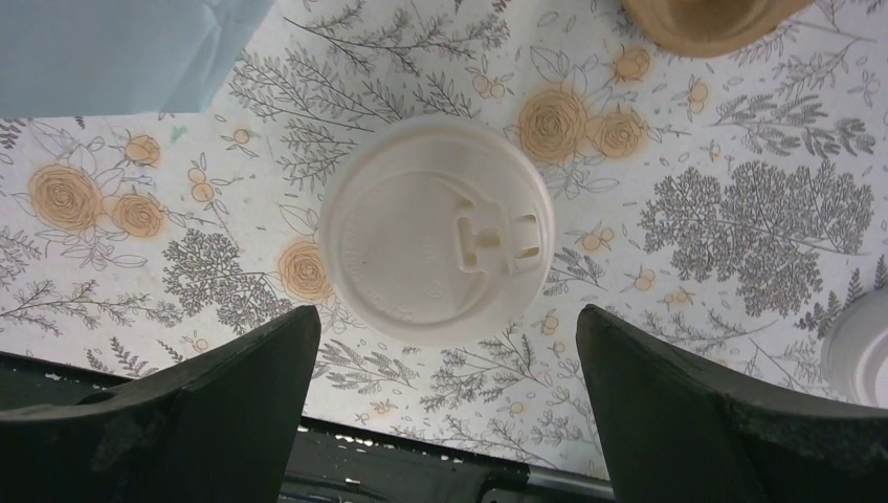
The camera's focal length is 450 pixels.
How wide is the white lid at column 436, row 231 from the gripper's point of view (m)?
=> 0.084 m
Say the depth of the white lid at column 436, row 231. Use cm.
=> 15.9 cm
